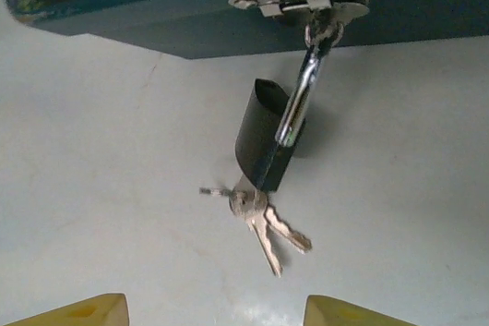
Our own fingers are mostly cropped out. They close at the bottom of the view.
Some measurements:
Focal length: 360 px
What left/right and up/down correction puts the hasp at <301, 0> dead ahead of the jaws (mm)? Answer in a sentence.
To aim the arm at the hasp at <301, 0>, jog it 16 mm right and 72 mm up.
What's the range from the camera to the hasp at <301, 0> (mm)? Answer in a sentence.
The hasp at <301, 0> lies at roughly 71 mm from the camera.
